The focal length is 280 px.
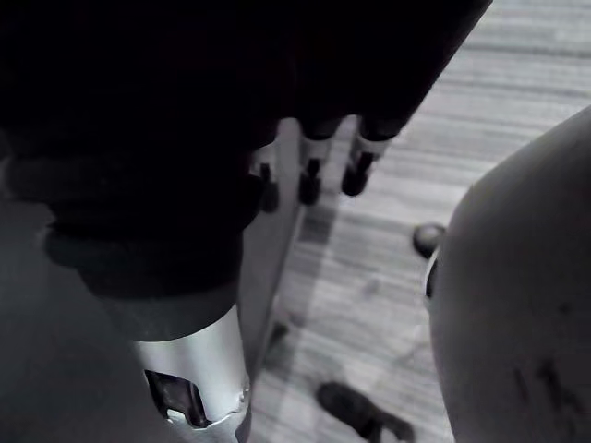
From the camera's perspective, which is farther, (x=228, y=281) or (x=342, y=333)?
(x=342, y=333)

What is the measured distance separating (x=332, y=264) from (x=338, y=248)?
3.5 cm

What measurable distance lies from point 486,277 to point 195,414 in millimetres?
103

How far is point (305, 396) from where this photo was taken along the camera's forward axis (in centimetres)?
58.9

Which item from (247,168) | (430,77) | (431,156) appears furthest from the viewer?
(431,156)

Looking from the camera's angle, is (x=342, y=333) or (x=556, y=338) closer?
(x=556, y=338)

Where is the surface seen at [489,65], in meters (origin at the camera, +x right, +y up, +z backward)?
(0.368, 0.308, -0.513)

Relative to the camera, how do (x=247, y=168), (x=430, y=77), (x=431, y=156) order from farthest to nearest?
(x=431, y=156), (x=430, y=77), (x=247, y=168)

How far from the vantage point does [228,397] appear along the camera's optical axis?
3.36 inches

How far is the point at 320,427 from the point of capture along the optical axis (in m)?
0.58

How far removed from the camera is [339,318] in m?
0.57

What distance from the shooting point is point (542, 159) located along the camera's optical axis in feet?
0.30

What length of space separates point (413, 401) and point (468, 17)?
0.62 m

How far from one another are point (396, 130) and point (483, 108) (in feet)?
1.77

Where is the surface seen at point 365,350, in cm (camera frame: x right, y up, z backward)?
(15.1, -23.0, -55.6)

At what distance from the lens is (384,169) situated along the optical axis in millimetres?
563

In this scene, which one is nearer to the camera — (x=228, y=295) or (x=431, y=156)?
(x=228, y=295)

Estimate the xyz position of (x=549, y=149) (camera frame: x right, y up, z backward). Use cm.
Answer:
(8.6, 2.8, -9.2)

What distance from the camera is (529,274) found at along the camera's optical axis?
84mm

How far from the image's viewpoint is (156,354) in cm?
6.8

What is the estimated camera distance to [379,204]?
562 mm

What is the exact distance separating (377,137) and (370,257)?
1.535 ft

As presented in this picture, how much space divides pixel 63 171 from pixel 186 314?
0.121 feet
